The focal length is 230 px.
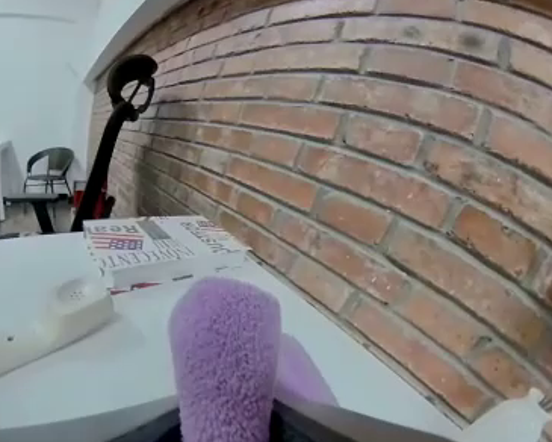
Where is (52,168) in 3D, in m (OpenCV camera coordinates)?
(-2.397, -0.746, 1.864)

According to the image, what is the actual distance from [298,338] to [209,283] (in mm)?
245

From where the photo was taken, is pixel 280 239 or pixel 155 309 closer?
pixel 155 309

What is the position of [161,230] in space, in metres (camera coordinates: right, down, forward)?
(-0.200, 0.011, 0.370)

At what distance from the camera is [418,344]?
264mm

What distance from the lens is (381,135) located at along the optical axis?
0.320m

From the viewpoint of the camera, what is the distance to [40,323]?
0.119 m

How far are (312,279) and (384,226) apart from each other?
5.60 inches

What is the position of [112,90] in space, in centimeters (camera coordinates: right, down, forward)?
(-40.0, -36.9, 49.3)

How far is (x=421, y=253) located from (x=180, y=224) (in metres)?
0.401

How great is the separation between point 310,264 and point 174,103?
680mm

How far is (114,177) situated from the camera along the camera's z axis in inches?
47.49

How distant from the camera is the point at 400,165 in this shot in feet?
0.998

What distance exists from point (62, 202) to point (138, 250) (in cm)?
285.3

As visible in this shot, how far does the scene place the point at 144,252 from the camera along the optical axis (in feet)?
0.928

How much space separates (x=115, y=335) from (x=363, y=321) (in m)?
0.331

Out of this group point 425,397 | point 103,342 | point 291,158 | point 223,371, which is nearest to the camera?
point 223,371

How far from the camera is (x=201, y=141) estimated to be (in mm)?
591

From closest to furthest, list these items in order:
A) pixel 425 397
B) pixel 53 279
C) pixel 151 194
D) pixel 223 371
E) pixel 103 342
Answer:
pixel 223 371 < pixel 103 342 < pixel 53 279 < pixel 425 397 < pixel 151 194

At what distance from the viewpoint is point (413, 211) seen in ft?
0.952

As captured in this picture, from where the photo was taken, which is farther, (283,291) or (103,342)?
(283,291)

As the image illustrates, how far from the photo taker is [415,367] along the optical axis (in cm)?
26.0

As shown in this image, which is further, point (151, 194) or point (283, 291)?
point (151, 194)
